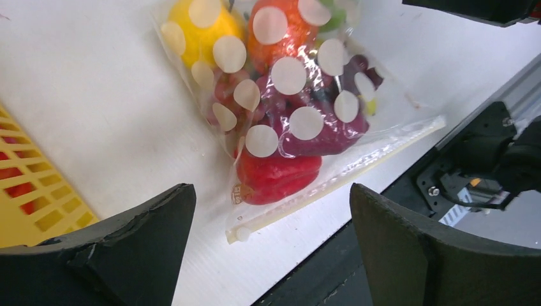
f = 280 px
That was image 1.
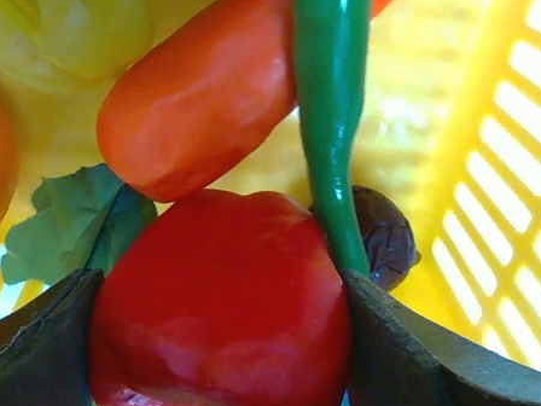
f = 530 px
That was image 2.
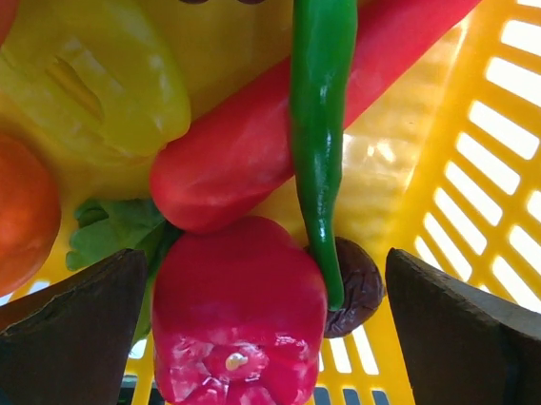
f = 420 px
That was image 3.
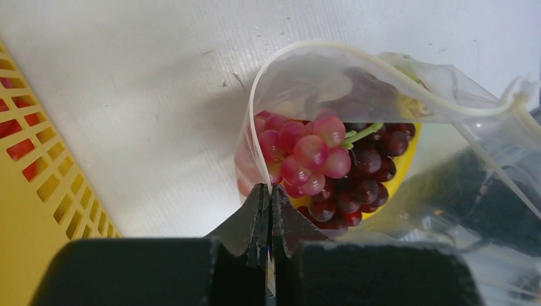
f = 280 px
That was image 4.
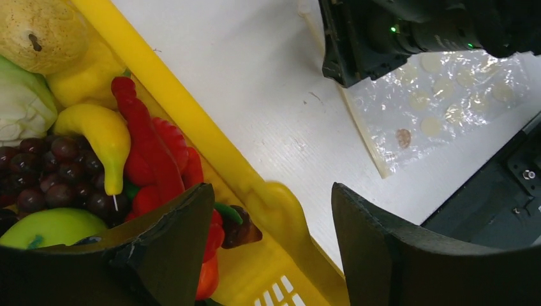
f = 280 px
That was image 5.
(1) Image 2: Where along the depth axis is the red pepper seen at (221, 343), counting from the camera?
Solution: 10.4 centimetres
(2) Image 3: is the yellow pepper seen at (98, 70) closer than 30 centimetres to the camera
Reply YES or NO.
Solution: YES
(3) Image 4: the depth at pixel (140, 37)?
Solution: 25.5 centimetres
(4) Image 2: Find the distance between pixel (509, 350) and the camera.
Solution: 18.4 centimetres
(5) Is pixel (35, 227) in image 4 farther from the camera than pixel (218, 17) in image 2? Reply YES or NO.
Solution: YES
